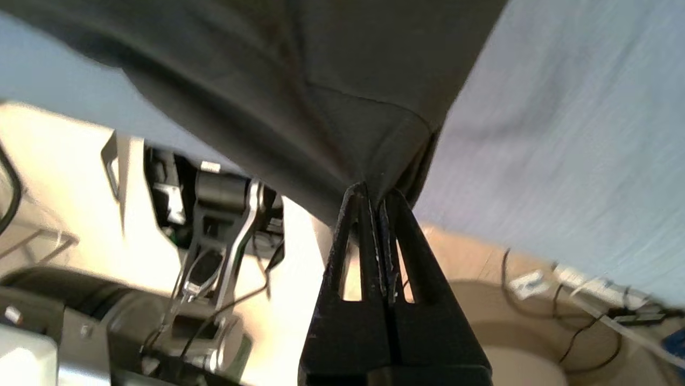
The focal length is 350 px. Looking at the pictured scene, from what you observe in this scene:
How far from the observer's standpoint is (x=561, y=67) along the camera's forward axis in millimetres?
187

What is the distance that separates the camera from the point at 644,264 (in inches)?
9.52

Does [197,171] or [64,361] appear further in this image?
[197,171]

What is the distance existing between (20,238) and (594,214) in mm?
1857

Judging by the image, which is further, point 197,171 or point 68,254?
point 68,254

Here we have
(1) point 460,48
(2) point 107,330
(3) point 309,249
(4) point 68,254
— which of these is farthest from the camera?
(4) point 68,254

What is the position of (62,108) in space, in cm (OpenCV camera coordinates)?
(-25.3, -7.6, 30.9)

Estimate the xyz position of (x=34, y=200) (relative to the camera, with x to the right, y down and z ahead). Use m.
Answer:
(-1.183, 0.030, 1.319)

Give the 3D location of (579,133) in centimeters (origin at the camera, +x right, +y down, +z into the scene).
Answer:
(14.0, -3.5, 20.3)

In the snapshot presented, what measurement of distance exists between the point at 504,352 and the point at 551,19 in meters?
0.989

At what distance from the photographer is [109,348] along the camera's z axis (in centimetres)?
32.9

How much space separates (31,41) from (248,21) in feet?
0.633

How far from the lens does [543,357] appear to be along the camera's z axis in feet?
3.059

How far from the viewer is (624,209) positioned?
22.0 cm

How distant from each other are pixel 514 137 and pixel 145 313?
17.81 inches

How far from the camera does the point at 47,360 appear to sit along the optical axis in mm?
312

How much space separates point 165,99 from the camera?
220 mm

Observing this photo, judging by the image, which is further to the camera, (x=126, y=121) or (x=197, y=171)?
(x=197, y=171)

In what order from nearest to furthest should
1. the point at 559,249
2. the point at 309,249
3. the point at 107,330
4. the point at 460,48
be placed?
the point at 460,48, the point at 559,249, the point at 107,330, the point at 309,249

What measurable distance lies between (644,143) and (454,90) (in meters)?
0.114

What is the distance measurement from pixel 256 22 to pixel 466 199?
0.178 meters

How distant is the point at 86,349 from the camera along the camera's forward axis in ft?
1.058

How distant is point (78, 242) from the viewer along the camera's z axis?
1.336 metres
